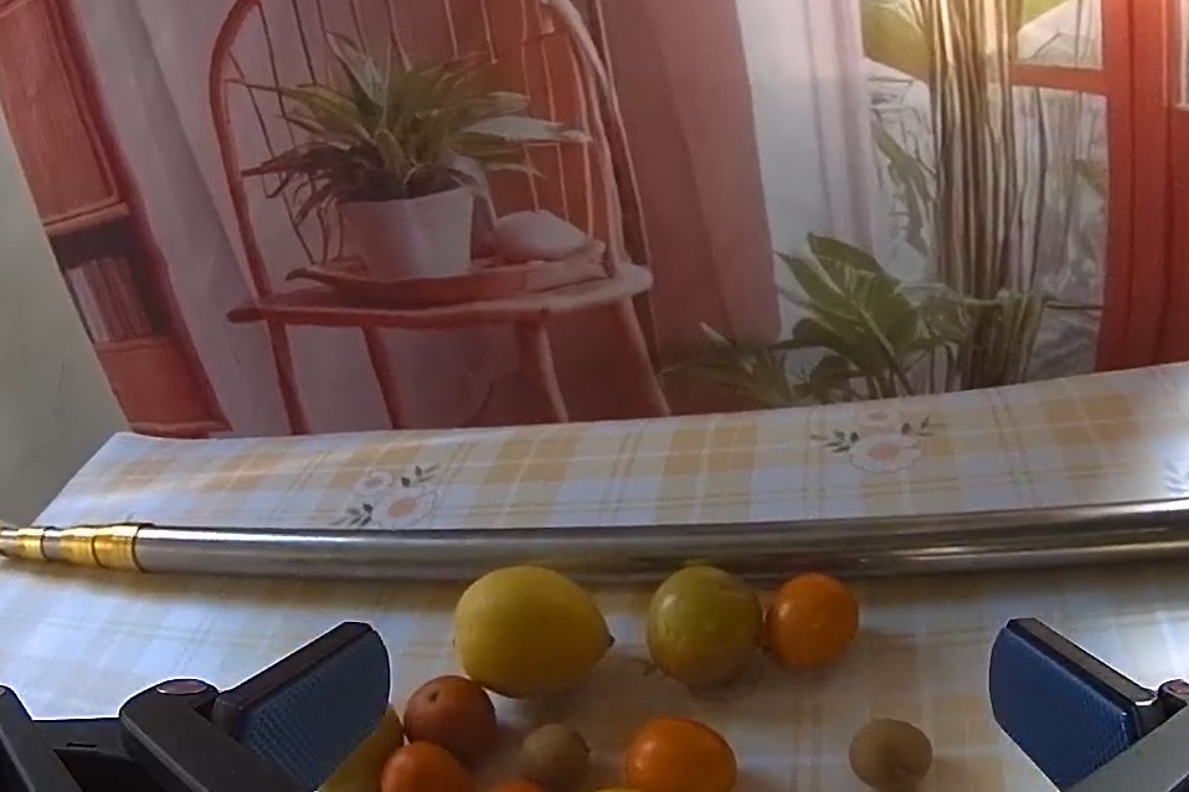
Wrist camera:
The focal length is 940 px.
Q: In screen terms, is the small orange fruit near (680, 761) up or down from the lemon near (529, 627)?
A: down
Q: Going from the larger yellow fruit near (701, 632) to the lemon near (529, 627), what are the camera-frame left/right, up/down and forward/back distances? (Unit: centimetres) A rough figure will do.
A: left 7, up 0, forward 0
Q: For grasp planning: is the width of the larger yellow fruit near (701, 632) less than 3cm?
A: no
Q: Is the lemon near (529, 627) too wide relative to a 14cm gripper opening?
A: no
